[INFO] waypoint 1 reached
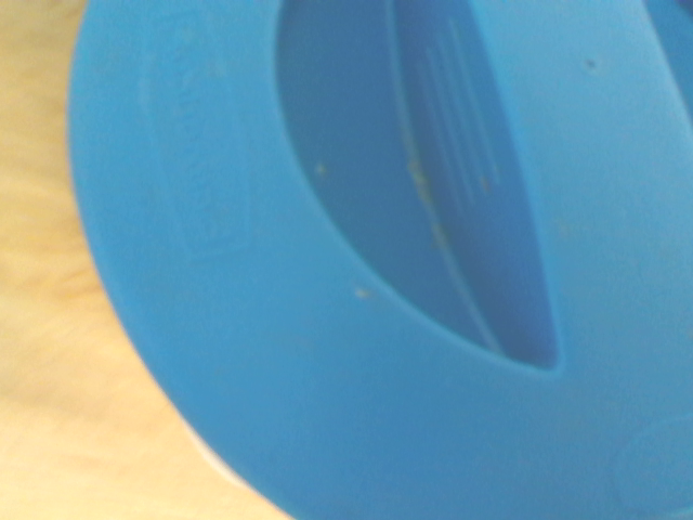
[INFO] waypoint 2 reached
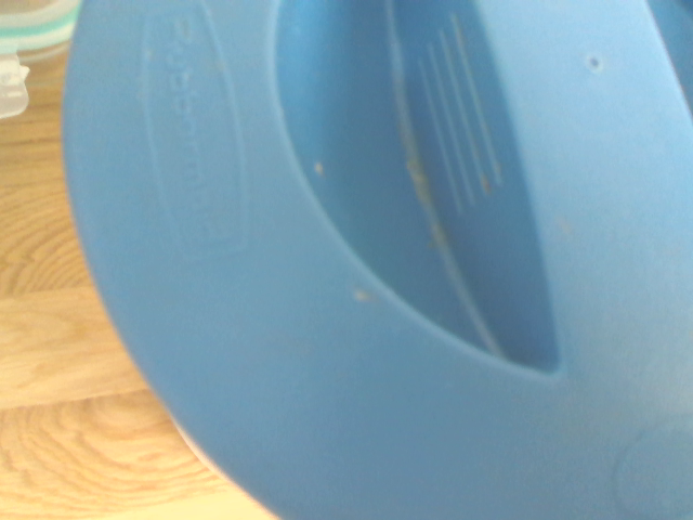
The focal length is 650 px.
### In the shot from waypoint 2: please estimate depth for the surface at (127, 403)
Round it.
30 cm

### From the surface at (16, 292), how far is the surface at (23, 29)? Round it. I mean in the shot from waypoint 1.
15 cm

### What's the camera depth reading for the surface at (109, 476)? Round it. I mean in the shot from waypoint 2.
29 cm

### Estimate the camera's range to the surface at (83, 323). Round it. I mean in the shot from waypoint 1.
35 cm

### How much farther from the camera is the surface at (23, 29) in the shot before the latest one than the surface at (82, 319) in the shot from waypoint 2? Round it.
6 cm

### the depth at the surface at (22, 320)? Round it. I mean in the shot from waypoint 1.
35 cm

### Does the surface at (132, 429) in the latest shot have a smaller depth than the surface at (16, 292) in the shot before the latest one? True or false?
true

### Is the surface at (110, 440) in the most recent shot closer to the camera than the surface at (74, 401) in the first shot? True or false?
true

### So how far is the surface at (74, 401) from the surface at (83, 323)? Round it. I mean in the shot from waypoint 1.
4 cm

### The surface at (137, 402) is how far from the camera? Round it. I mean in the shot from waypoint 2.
30 cm

